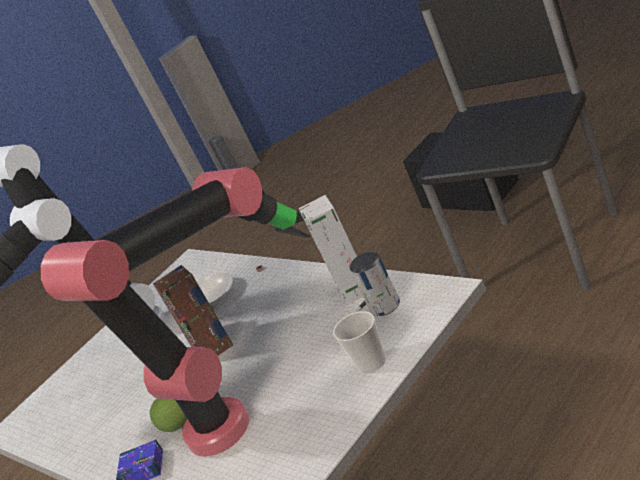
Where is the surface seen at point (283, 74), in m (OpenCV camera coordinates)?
(-0.178, -0.809, 4.696)

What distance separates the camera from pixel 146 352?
5.566 feet

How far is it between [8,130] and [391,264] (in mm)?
2048

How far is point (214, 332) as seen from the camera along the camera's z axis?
6.795ft

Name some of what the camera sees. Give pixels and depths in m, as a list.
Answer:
- box (192,310): 2.032 m

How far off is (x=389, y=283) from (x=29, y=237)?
2.412 feet

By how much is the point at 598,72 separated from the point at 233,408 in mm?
2743

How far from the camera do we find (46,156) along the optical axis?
14.828 ft

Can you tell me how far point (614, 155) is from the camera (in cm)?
342.8

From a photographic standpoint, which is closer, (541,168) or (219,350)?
(219,350)

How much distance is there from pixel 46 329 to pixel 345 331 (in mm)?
2606

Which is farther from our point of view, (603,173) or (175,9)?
(175,9)

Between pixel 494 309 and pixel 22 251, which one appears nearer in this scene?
pixel 22 251

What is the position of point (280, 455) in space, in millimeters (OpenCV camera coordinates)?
(-71, 389, 1732)

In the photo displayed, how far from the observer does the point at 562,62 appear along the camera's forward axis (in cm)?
287.3

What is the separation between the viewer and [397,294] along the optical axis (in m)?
1.975

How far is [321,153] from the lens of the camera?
176.56 inches

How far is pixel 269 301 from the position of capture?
7.199ft
